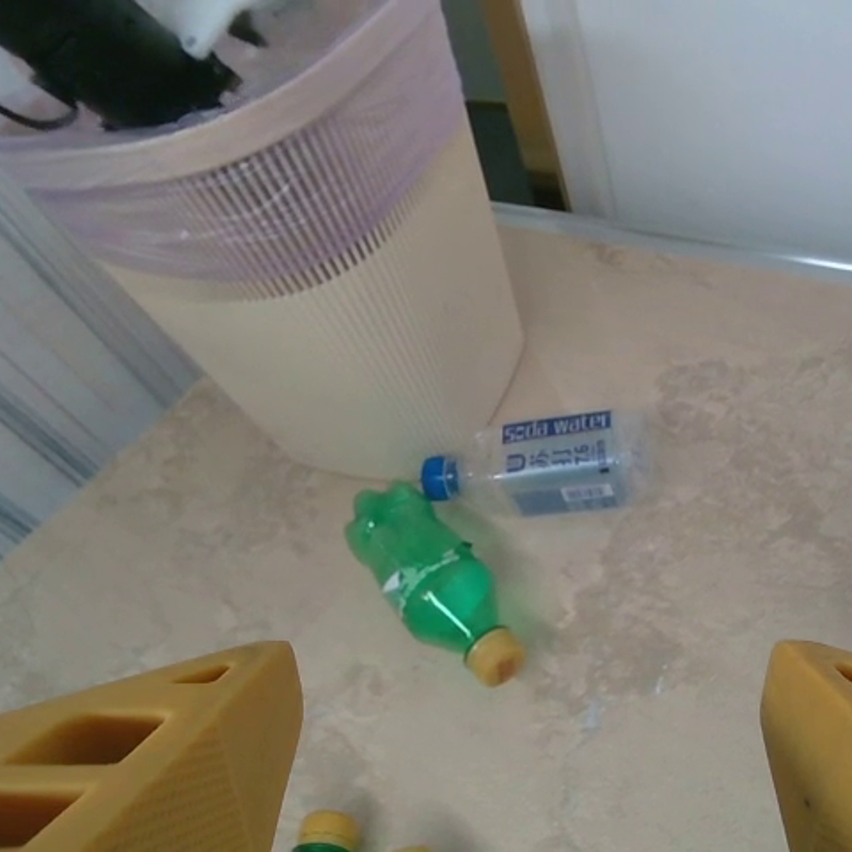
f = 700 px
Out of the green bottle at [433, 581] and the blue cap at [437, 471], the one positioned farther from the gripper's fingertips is the blue cap.
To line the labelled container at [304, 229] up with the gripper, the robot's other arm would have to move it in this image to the right.
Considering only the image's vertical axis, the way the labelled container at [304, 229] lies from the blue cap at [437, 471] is up.
